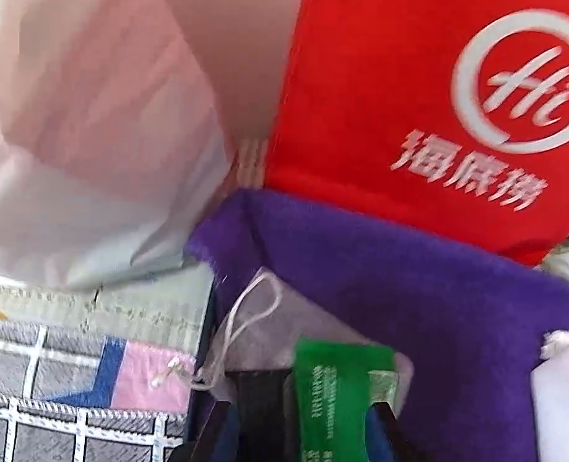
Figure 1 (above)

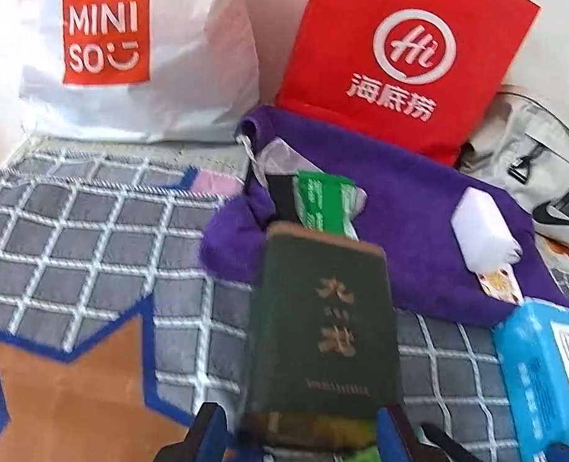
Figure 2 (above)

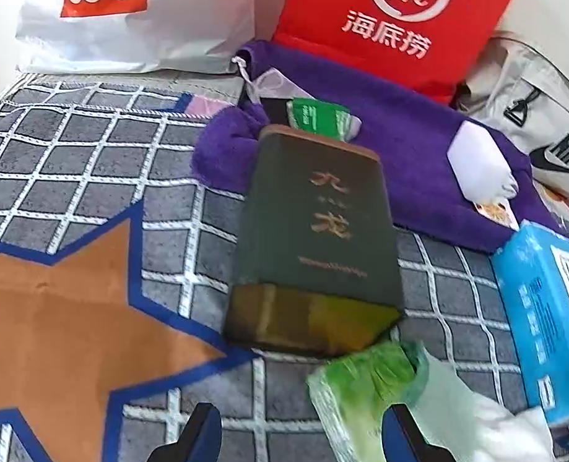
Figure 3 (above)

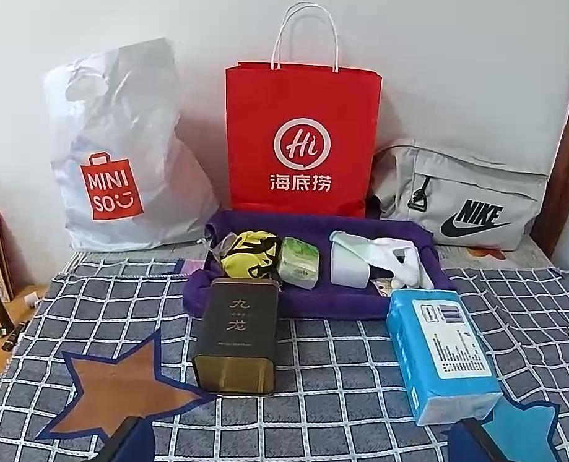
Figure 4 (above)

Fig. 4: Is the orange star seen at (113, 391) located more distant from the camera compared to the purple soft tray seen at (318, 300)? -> Nope
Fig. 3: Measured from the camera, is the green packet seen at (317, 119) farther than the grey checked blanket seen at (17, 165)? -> Yep
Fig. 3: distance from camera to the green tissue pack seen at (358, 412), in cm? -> 15.9
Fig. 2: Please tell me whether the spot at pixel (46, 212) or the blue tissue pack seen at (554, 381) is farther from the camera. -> spot at pixel (46, 212)
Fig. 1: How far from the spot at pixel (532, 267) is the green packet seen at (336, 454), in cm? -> 21.9
